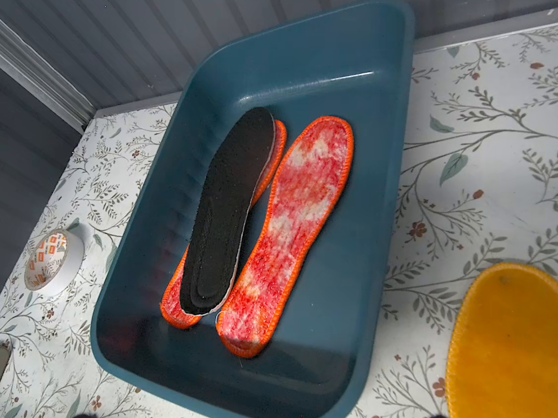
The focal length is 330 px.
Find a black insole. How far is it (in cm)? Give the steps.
Position in the image: (239, 160)
Edge pixels: (193, 314), (256, 107)
Size in pixels = sqrt((256 - 193)**2 + (314 - 107)**2) = 216 px
Actual size ~ 23.2 cm
Depth = focal length * actual size / size in pixels = 330 * 23.2 / 216 = 35.4 cm
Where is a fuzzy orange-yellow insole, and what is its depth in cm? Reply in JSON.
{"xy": [526, 383], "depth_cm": 20.2}
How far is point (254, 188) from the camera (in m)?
0.34
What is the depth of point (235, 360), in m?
0.30
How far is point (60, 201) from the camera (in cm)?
57.1
